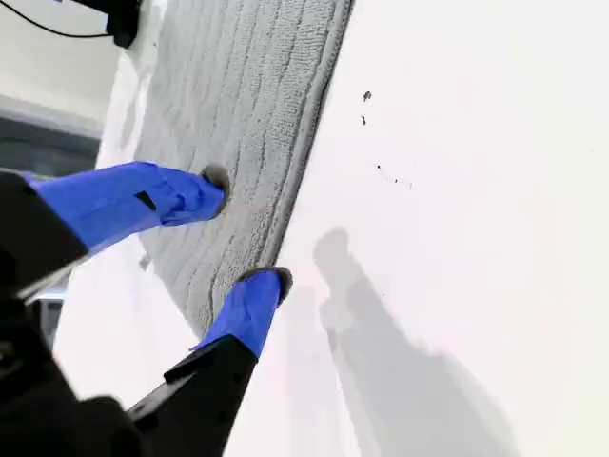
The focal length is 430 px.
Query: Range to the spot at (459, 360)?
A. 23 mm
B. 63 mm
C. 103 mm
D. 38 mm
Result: C
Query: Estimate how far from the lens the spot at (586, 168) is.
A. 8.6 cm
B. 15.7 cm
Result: A
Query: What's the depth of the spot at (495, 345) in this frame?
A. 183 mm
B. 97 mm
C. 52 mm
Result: B
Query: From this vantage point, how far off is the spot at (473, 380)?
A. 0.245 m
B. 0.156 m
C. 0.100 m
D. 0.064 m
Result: C
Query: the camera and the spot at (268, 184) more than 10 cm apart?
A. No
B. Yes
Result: B
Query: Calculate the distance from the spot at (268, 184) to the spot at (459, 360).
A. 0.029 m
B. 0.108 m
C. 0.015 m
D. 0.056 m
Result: B
